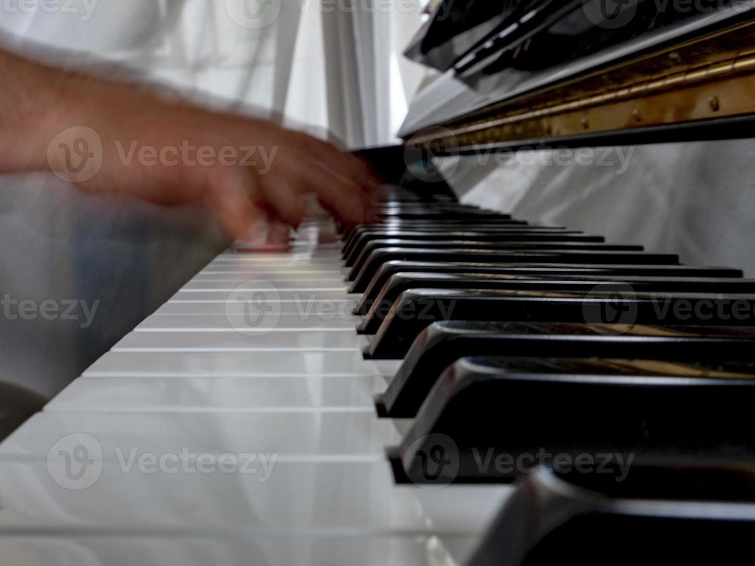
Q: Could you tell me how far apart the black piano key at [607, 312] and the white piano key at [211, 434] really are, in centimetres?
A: 7.8
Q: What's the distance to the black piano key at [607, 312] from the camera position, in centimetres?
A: 24.1
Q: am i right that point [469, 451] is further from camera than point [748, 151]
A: No.
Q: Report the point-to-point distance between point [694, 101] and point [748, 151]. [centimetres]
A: 3.3
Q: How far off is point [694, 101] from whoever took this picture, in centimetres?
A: 29.7
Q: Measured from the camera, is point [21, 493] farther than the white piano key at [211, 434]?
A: No.
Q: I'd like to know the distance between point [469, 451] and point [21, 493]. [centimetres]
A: 5.3
